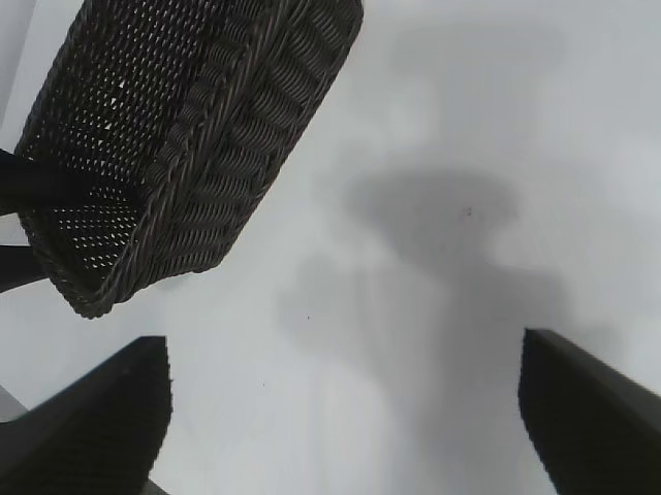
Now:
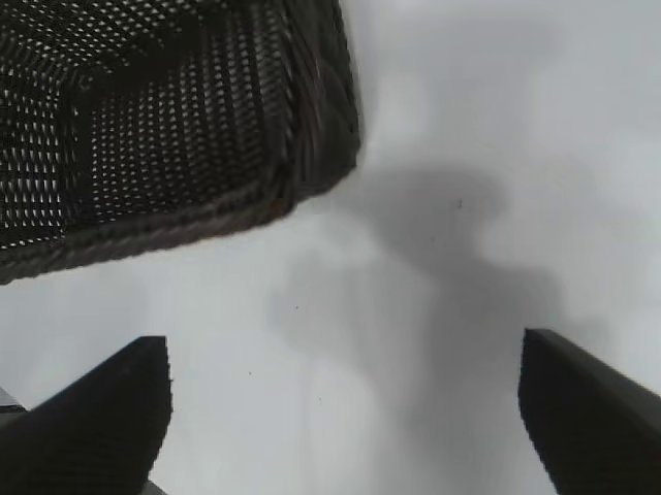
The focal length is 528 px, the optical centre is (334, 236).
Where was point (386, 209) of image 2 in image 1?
[394, 215]
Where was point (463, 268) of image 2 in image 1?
[471, 273]
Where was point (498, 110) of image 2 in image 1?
[506, 116]
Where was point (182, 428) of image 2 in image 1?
[191, 433]
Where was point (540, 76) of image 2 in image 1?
[548, 82]
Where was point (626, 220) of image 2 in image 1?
[635, 225]
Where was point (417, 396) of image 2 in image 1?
[426, 401]
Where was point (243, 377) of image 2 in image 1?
[252, 382]
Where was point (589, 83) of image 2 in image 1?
[596, 88]
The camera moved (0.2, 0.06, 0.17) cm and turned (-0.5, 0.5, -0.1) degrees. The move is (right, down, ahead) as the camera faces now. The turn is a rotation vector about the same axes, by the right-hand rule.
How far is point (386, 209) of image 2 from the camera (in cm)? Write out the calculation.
In image 1: (394, 215)
Lens distortion: small
Without the rotation = (394, 215) rotated by (0.5, -0.5, 0.1) degrees = (389, 211)
Disparity in x = 389 - 386 = 3 px, too small to triangulate
Depth ≈ 32.2 cm
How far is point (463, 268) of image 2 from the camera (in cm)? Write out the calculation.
In image 1: (471, 273)
Lens distortion: small
Without the rotation = (471, 273) rotated by (0.5, -0.5, 0.1) degrees = (466, 269)
Disparity in x = 466 - 463 = 3 px, too small to triangulate
Depth ≈ 28.9 cm
